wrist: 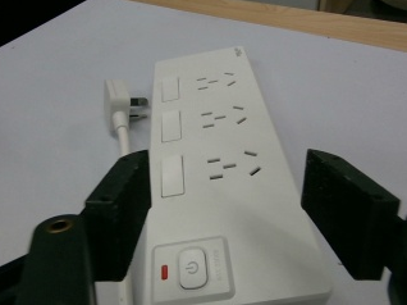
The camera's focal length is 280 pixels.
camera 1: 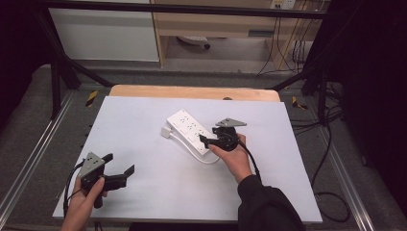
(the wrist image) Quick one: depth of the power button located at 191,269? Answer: The power button located at 191,269 sits about 13.1 cm away.
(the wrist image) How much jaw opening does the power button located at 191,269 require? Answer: Around 1.4 cm across.
